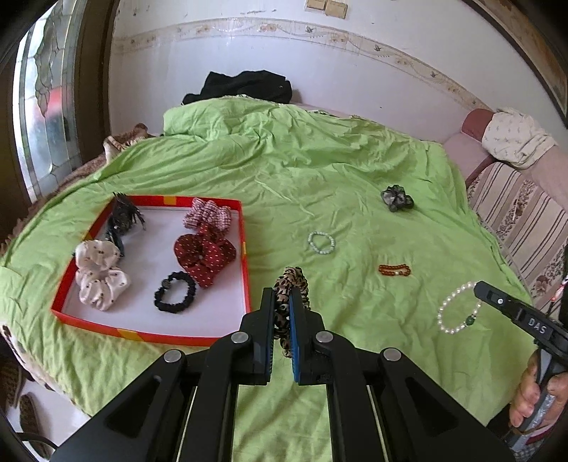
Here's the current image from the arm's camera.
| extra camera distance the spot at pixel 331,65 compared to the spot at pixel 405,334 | 42.4 centimeters. |
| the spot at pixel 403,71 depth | 63.6 centimeters. |
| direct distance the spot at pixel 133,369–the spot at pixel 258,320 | 18.9 centimeters. |
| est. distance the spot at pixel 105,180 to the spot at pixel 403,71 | 115.9 centimeters. |
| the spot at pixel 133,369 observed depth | 15.7 centimeters. |
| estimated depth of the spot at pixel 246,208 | 43.3 centimeters. |
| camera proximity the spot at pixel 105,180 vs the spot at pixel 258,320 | The spot at pixel 258,320. |
